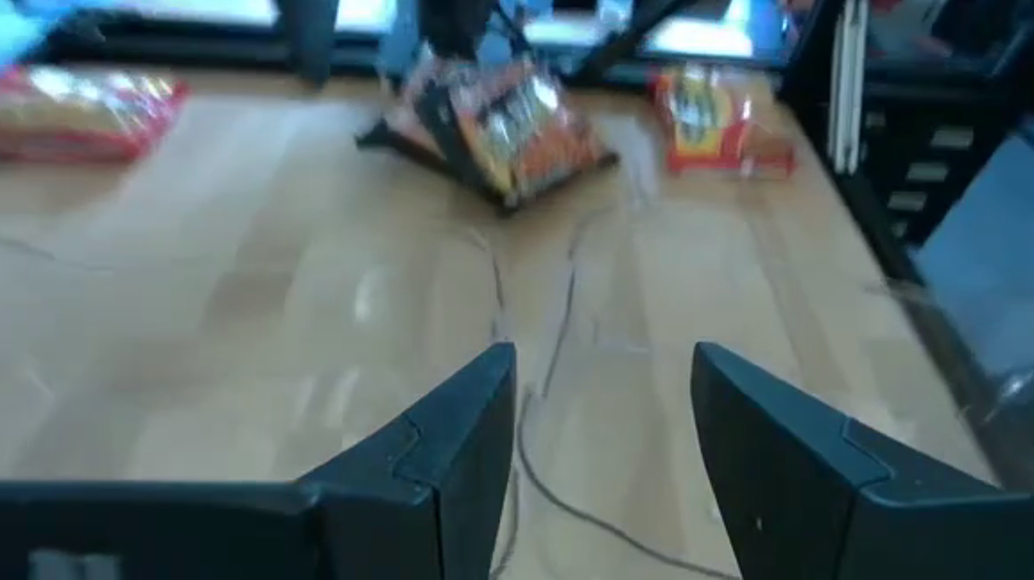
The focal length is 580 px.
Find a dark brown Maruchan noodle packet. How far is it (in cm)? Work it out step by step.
Pixel: (484, 124)
Edges: (406, 84), (589, 170)
Size in pixels = sqrt((589 - 406)^2 + (170 - 84)^2) = 202 px
Actual size: about 16.2 cm
Depth = focal length * actual size / size in pixels = 580 * 16.2 / 202 = 46.5 cm
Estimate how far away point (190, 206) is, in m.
0.42
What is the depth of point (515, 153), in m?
0.42
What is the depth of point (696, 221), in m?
0.46
